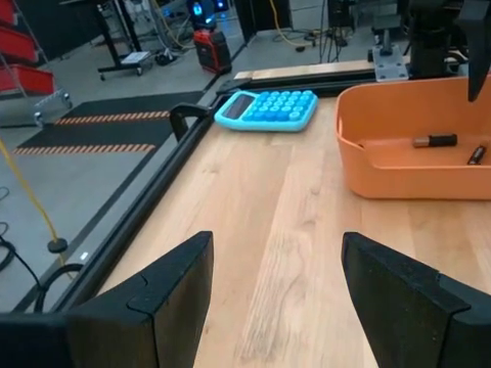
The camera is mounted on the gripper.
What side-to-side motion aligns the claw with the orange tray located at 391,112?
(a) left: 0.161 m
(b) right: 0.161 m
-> b
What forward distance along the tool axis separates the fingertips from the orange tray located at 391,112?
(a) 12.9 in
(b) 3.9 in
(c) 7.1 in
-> a
